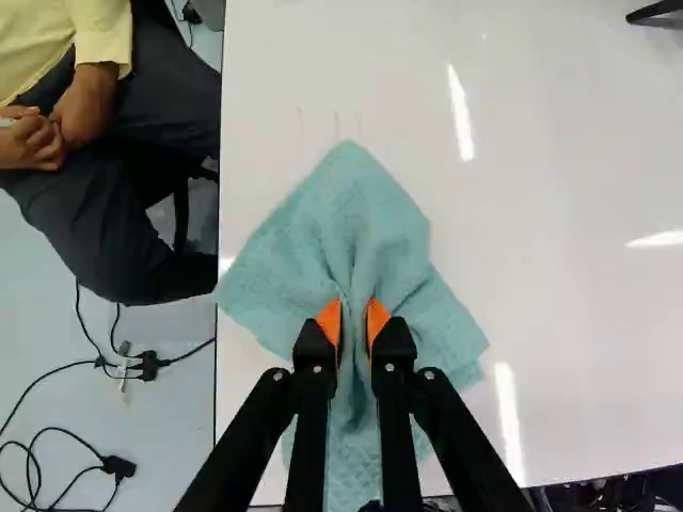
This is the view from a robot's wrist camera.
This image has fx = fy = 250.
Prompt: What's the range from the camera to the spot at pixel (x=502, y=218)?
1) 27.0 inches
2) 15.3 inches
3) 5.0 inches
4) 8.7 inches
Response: 4

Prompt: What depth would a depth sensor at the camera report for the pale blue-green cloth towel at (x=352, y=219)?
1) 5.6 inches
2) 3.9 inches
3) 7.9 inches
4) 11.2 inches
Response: 3

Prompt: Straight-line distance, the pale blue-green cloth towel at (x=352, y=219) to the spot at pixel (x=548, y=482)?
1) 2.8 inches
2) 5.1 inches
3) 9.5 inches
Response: 3

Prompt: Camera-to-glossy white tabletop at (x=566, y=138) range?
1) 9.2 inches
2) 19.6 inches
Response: 1

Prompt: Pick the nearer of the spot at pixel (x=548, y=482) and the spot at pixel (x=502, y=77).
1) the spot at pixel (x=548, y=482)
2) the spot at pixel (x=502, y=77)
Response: 1

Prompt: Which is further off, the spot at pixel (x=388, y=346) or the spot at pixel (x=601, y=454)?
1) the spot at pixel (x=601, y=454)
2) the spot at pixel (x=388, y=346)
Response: 1

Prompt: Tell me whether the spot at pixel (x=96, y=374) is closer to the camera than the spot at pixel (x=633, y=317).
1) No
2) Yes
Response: 1

